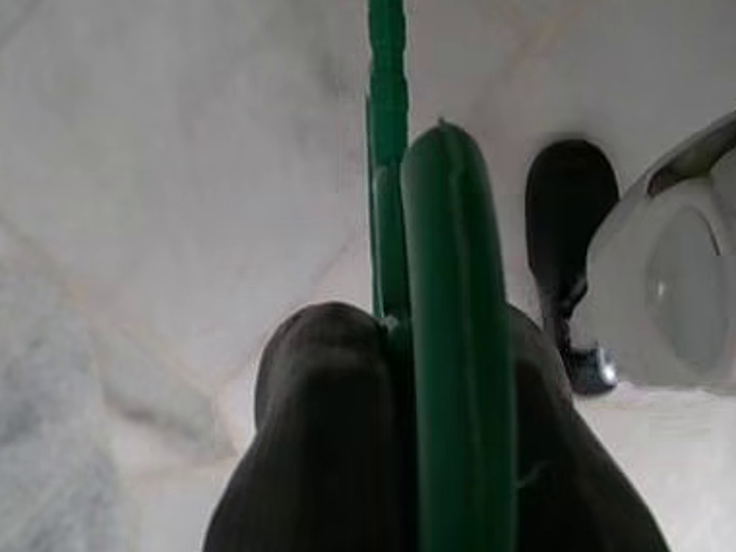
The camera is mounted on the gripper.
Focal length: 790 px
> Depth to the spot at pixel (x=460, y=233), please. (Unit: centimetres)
That's 6.5 centimetres.
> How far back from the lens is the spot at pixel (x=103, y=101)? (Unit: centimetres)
It's about 61.3 centimetres away.
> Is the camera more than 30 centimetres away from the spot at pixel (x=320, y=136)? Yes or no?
yes
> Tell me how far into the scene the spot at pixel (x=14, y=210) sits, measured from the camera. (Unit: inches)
About 25.0 inches from the camera.
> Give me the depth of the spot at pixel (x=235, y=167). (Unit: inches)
24.1 inches from the camera.
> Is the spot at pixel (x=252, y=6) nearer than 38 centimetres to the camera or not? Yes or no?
no
